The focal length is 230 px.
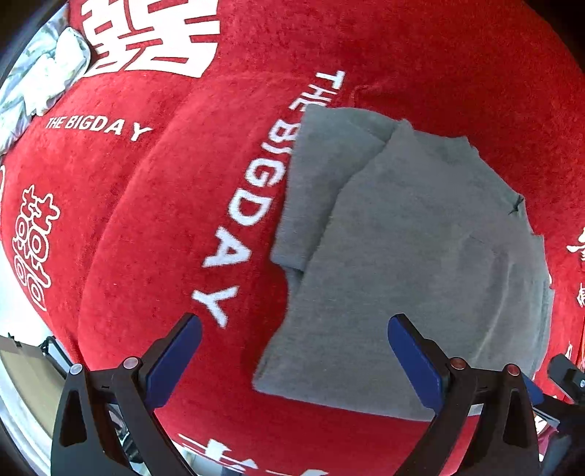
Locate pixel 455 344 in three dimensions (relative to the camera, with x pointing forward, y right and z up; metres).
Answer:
(0.124, 0.118, -0.069)

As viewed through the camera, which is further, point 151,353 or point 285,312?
point 285,312

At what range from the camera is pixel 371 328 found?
0.460 ft

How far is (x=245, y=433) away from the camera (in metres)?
0.146

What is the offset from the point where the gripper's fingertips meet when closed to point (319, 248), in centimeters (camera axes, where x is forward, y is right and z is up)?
(1.4, 1.6, 3.5)

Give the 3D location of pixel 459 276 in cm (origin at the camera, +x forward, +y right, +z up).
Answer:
(13.5, 12.3, -2.0)

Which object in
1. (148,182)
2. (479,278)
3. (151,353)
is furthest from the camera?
(148,182)

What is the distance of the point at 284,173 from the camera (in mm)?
172

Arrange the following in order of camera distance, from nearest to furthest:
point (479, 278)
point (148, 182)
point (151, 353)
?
1. point (151, 353)
2. point (479, 278)
3. point (148, 182)

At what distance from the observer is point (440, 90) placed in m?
0.147

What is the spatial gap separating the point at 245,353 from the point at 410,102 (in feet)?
0.931

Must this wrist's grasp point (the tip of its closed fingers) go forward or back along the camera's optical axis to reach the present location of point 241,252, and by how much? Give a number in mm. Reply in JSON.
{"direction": "forward", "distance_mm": 31}

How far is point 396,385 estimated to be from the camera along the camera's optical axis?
0.124 meters

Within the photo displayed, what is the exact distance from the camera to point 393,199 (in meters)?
0.159

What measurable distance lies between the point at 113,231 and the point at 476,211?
357 millimetres

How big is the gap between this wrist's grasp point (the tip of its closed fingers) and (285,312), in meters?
0.027

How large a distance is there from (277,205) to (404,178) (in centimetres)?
10.7

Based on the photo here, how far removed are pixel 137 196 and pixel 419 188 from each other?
259 millimetres

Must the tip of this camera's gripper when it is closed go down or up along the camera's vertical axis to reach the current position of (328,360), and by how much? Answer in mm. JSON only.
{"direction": "down", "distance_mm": 38}

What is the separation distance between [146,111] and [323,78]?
219 millimetres

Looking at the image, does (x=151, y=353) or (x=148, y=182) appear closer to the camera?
(x=151, y=353)

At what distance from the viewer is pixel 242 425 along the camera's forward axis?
0.481ft

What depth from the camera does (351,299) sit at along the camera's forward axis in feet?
0.473

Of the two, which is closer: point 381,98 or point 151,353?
point 151,353

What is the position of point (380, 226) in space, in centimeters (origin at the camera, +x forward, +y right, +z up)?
(15.6, 6.2, 1.7)

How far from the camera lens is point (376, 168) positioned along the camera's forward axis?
6.40 inches

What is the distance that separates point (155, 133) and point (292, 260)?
222 millimetres
